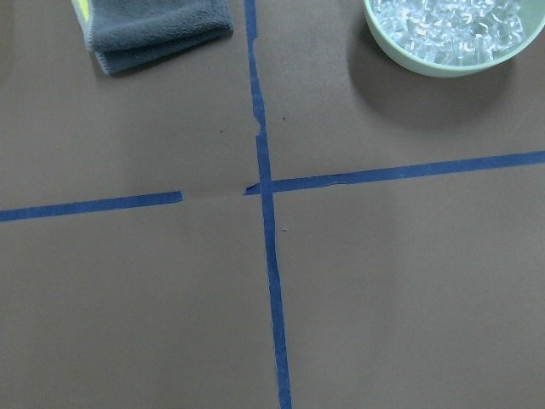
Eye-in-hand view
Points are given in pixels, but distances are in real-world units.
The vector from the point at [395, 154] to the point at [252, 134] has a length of 121 millimeters.
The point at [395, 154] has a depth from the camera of 327 millimeters.
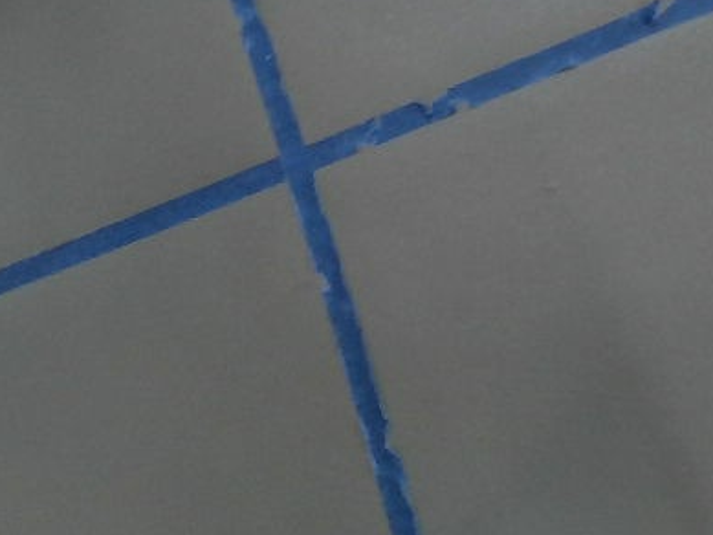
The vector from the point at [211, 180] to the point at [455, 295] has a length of 99 millimeters.
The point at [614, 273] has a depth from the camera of 270 millimeters.
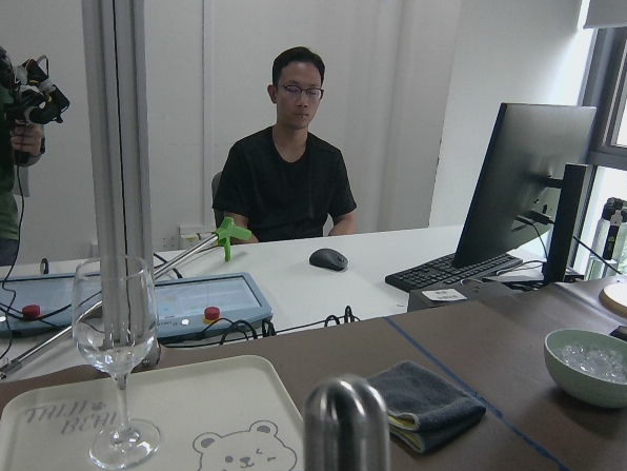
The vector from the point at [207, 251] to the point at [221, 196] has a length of 429 millimeters.
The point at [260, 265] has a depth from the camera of 1280 millimeters.
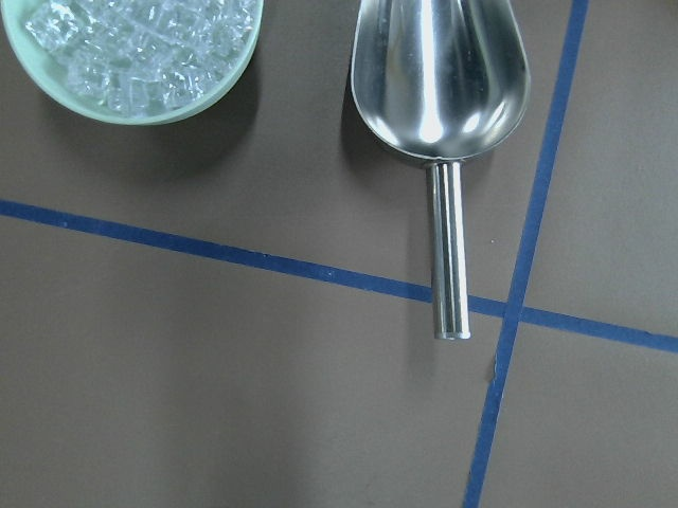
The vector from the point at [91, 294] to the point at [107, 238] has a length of 37 millimeters.
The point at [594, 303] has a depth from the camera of 310 millimeters.
